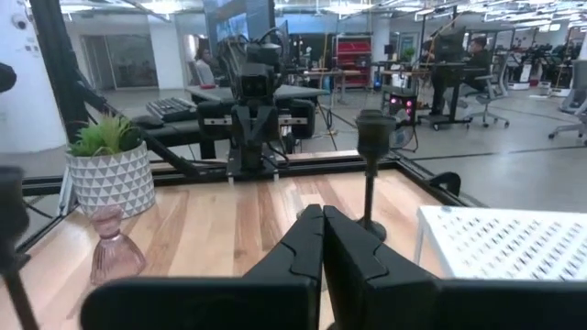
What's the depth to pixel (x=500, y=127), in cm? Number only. 452.5
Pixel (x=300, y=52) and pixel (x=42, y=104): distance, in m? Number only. 3.556
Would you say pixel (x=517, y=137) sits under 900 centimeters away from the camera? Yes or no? Yes.
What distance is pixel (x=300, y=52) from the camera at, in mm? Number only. 4914
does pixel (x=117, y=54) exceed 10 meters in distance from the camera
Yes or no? No.
